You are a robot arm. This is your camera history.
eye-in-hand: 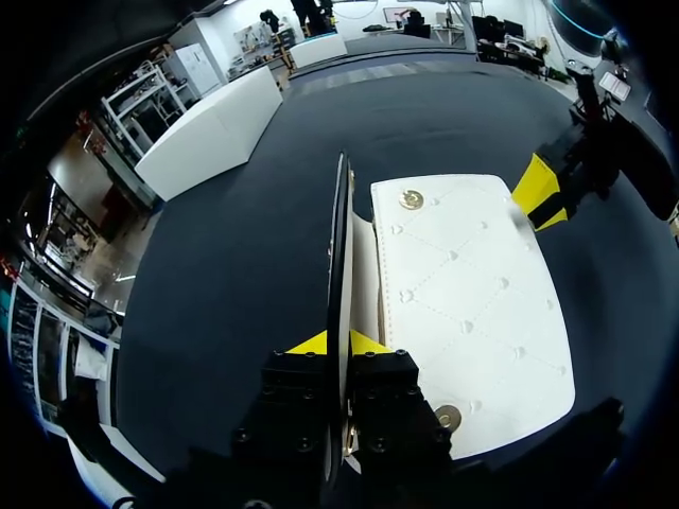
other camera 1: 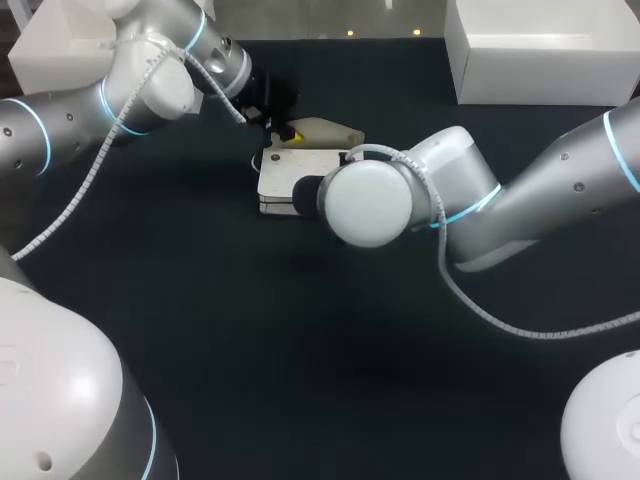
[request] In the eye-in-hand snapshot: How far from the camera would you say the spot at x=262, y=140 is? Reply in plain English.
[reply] Measured from the camera, the spot at x=262, y=140 is 45.9 centimetres away.
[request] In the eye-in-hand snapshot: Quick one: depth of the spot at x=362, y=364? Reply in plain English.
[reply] The camera is separated from the spot at x=362, y=364 by 8.2 centimetres.
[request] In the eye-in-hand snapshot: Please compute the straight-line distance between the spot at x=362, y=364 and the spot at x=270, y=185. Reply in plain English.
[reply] The Euclidean distance from the spot at x=362, y=364 to the spot at x=270, y=185 measures 32.5 centimetres.
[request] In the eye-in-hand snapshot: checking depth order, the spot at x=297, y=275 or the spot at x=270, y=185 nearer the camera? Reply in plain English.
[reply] Between the spot at x=297, y=275 and the spot at x=270, y=185, the one more in the foreground is the spot at x=297, y=275.
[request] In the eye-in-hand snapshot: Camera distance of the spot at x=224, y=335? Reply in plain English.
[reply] Seen from the camera, the spot at x=224, y=335 lies at a depth of 22.0 centimetres.
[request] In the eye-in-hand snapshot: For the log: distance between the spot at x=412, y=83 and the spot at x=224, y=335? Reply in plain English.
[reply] From the spot at x=412, y=83 to the spot at x=224, y=335 it is 68.9 centimetres.
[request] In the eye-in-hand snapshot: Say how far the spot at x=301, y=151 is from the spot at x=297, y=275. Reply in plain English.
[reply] The straight-line distance between the spot at x=301, y=151 and the spot at x=297, y=275 is 24.9 centimetres.
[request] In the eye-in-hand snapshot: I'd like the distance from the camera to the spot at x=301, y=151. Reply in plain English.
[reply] From where the picture was taken, the spot at x=301, y=151 is about 37.2 centimetres away.
